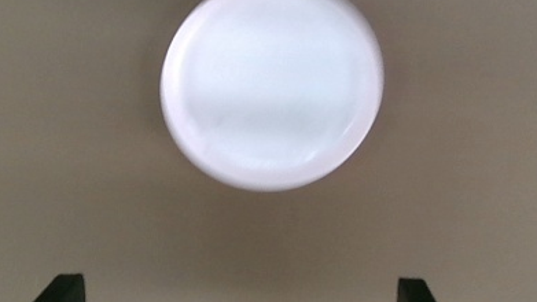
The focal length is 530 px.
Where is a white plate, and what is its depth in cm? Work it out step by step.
Location: (272, 74)
Opposite edges: (161, 83), (382, 83)
Size in pixels = 382 - 161 = 221 px
Physical size ~ 18.5 cm
Depth = focal length * physical size / size in pixels = 530 * 18.5 / 221 = 44.4 cm
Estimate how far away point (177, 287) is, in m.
0.525
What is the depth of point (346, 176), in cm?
49.7
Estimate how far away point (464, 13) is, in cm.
45.5
